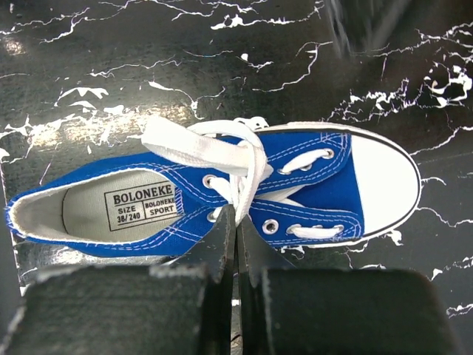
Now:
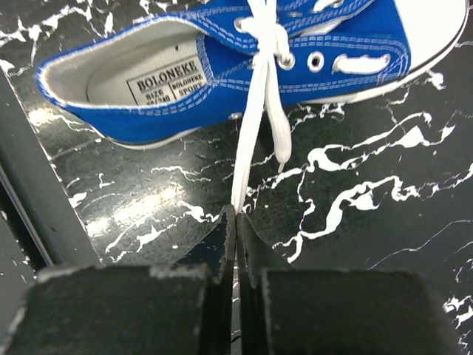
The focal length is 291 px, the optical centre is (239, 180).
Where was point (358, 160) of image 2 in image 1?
hidden
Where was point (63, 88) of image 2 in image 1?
[33, 212]
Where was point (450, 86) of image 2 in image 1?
[407, 244]
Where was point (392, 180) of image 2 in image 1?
hidden
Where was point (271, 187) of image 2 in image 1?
hidden
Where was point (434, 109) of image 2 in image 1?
[390, 263]
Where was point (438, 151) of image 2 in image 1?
hidden
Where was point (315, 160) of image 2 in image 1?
hidden
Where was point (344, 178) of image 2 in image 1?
hidden
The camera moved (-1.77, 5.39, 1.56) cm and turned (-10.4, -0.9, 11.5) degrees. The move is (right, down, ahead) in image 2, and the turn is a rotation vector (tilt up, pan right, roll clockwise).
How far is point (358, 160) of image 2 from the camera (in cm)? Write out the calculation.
In image 1: hidden, so can't triangulate
Depth: about 22.2 cm
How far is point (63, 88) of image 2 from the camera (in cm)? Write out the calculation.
In image 1: (33, 212)
Lens distortion: small
Corrected for the turn = (33, 212) rotated by (10.4, 0.9, -11.5) degrees = (48, 198)
Parallax in y = 198 - 88 = 110 px
Pixels from centre = 198 - 180 = 18 px
Depth = (focal length * move down - pixels from centre * move ahead) / parallax = (291 * 5.39 - 18 * 1.56) / 110 = (1568.49 - 28.08) / 110 = 1540.41 / 110 = 14.0 cm
